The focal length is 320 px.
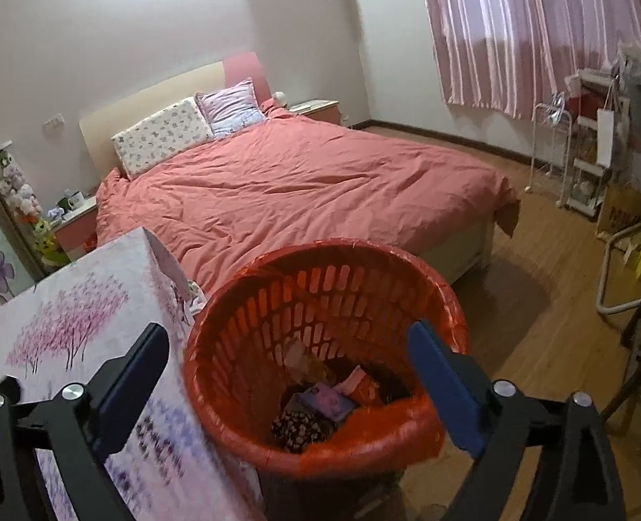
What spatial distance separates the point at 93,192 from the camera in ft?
6.234

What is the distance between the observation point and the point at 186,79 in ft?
6.235

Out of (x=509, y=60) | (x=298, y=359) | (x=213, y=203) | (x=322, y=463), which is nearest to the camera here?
(x=322, y=463)

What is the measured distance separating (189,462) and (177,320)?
0.227 meters

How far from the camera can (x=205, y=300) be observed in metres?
0.659

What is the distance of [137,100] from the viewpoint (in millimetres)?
1767

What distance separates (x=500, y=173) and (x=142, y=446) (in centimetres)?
124.0

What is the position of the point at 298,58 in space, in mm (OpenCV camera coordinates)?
(-157, -1767, 2366)

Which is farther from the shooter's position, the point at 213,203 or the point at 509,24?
the point at 509,24

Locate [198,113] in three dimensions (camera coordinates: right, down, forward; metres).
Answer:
(-0.847, -1.034, 1.948)

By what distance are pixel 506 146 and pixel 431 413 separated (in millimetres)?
2449

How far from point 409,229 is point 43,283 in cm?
88.2

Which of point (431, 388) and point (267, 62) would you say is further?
point (267, 62)

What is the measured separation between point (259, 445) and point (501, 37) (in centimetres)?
239.8

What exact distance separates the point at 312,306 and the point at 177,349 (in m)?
0.198

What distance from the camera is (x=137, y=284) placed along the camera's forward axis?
0.388m

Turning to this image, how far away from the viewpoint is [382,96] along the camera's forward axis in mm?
2774

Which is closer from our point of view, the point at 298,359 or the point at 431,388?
the point at 431,388

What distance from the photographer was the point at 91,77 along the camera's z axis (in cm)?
153.2

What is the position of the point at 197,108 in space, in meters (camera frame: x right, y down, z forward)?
(-0.862, -1.080, 1.951)

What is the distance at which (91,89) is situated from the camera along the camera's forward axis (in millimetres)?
1573

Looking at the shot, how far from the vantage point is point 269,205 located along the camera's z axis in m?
1.075

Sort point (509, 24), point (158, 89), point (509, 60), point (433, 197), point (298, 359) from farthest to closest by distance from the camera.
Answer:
point (158, 89)
point (509, 60)
point (509, 24)
point (433, 197)
point (298, 359)
